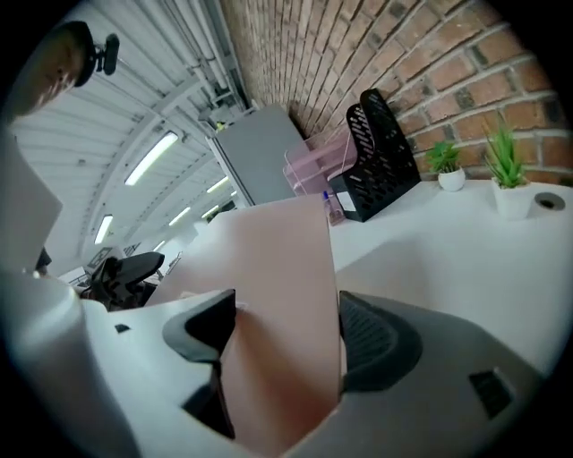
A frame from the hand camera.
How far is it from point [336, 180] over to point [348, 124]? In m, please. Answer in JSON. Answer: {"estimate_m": 0.204}
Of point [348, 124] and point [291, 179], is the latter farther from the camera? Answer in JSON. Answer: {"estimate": true}
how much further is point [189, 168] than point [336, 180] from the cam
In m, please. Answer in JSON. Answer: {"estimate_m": 2.583}
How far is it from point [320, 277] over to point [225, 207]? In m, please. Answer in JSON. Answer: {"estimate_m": 4.374}
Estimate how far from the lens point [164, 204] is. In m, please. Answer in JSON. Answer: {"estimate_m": 3.312}
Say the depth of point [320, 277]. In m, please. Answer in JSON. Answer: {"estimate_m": 0.098}
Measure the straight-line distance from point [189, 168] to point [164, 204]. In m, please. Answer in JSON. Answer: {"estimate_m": 1.549}
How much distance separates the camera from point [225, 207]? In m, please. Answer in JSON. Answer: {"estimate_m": 3.978}
